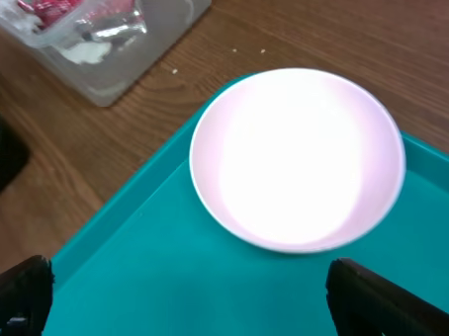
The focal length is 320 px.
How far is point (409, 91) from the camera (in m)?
0.241
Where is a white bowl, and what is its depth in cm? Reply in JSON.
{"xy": [296, 158], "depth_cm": 22.0}
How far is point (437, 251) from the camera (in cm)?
18.9
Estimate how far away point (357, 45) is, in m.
0.270
